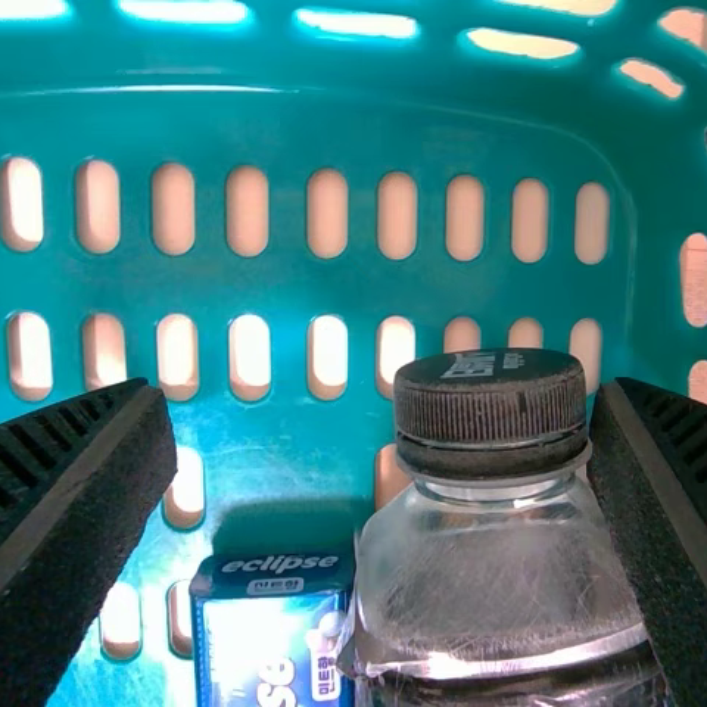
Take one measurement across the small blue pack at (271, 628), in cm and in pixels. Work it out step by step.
True span ≈ 3.5 cm
Endpoints: (193, 628), (342, 628)
Span in pixels = 342 - 193 = 149 px
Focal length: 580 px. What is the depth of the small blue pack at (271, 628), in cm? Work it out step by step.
Distance = focal length · true span / span in pixels = 580 · 3.5 / 149 = 13.6 cm
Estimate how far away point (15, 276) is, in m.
0.14
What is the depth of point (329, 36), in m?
0.12
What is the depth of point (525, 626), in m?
0.10
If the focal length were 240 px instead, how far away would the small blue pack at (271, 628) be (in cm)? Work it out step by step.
Distance = focal length · true span / span in pixels = 240 · 3.5 / 149 = 5.6 cm
